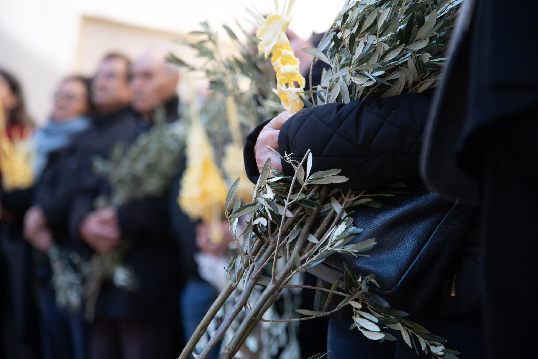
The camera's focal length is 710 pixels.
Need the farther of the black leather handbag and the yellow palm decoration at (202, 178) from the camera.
The yellow palm decoration

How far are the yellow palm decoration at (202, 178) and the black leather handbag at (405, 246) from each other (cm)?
Approximately 95 cm

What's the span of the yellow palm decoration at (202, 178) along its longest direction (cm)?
Approximately 44 cm

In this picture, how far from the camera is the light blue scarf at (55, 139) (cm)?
Approximately 314 cm

